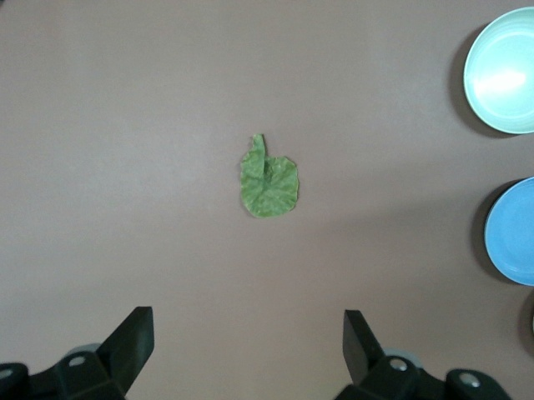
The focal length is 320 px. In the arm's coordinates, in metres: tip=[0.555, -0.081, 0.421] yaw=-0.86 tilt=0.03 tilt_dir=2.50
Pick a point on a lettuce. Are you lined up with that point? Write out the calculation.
Lettuce: pixel (269, 181)
Going straight down, the gripper lands at: (271, 216)
Offset right in the picture: about -0.002 m
Offset up in the picture: about 0.062 m
Picture right, in the arm's axes = (cos(yaw), sin(yaw)) = (cos(-0.86), sin(-0.86)) = (0.652, -0.758)
Picture up, in the arm's axes = (-sin(yaw), cos(yaw)) = (0.758, 0.652)
Move = offset right * picture right + offset up * picture up = -0.002 * (0.652, -0.758) + 0.062 * (0.758, 0.652) = (0.046, 0.042) m
New position = tip + move = (0.555, -0.081) + (0.046, 0.042) = (0.601, -0.039) m
Length of the move = sqrt(0.046^2 + 0.042^2) = 0.062 m
Lined up (within 0.02 m)? 0.062 >= 0.02, so no
